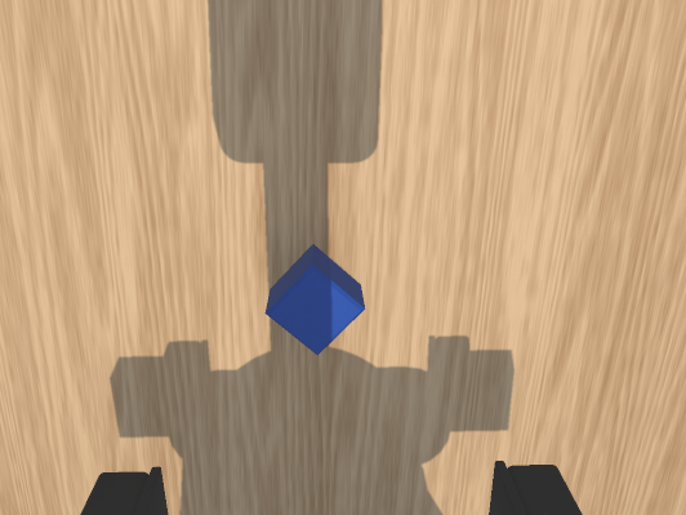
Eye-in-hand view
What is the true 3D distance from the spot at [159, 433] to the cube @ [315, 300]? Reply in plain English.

The spot at [159, 433] and the cube @ [315, 300] are 0.080 m apart.

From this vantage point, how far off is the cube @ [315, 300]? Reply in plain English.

From the lens, the cube @ [315, 300] is about 0.163 m away.

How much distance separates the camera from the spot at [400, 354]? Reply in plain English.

In camera coordinates, the spot at [400, 354] has a depth of 0.191 m.

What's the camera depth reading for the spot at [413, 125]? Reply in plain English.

The estimated depth of the spot at [413, 125] from the camera is 0.168 m.

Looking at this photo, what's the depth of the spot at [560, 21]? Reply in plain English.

The spot at [560, 21] has a depth from the camera of 0.160 m.

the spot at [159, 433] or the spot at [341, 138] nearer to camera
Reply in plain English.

Of the spot at [341, 138] and the spot at [159, 433], the one nearer the lens is the spot at [341, 138].

